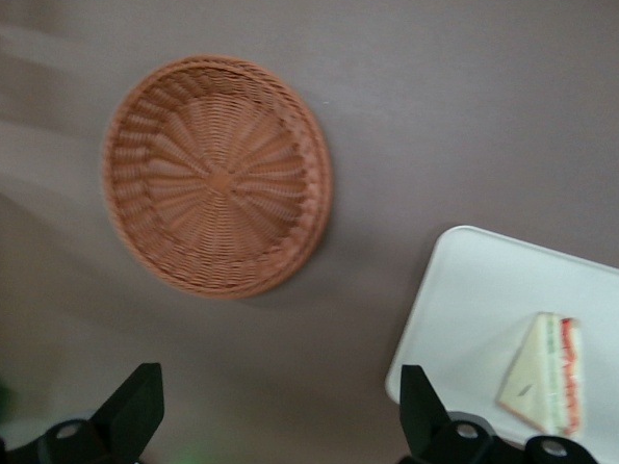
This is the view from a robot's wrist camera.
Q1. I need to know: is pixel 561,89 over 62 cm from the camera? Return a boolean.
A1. False

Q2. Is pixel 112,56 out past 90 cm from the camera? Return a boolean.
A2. False

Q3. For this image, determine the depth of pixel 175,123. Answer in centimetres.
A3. 52.7 cm.

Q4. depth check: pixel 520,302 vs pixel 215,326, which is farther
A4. Pixel 215,326.

